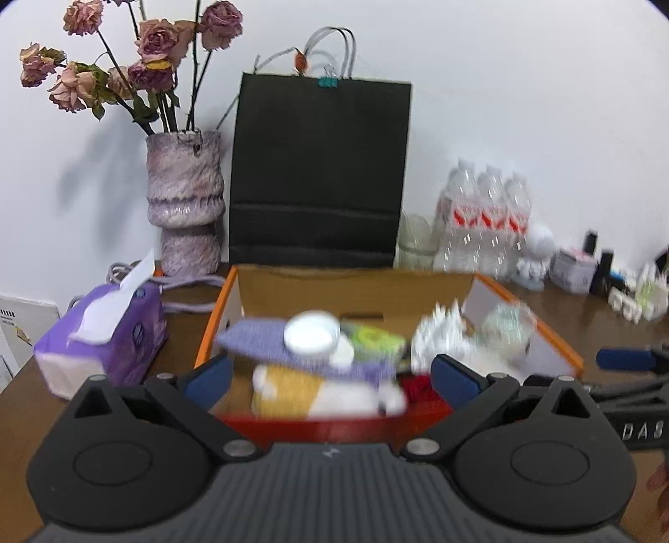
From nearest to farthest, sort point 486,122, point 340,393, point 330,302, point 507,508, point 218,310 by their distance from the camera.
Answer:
1. point 507,508
2. point 340,393
3. point 218,310
4. point 330,302
5. point 486,122

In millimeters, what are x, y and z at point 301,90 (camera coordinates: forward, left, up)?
(394, 44, 278)

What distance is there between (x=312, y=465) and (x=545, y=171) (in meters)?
0.737

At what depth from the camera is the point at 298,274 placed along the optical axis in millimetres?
380

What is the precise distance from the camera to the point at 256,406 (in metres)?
0.217

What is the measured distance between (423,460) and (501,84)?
2.215 feet

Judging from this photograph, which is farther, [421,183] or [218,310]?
[421,183]

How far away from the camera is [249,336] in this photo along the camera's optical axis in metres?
0.235

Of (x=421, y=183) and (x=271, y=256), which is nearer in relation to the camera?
(x=271, y=256)

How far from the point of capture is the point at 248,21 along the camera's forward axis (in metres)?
0.404

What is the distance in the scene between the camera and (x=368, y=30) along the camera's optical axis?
0.426 meters

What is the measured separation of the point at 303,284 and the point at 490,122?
485mm

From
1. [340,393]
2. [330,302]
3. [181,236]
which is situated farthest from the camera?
[181,236]

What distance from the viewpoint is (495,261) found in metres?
0.589

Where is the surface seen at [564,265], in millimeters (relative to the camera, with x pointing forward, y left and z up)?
(586, -544, 35)

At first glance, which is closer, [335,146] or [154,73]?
[154,73]

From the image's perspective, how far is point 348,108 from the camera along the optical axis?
40.3 cm

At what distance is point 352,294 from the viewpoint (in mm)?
402

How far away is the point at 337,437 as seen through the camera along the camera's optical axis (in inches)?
7.03

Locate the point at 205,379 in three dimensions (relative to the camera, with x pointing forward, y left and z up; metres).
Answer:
(0.111, 0.049, -0.038)

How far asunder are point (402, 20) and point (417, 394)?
0.603 m

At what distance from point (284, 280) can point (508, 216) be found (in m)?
0.446

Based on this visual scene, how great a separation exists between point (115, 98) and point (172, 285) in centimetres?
30.8
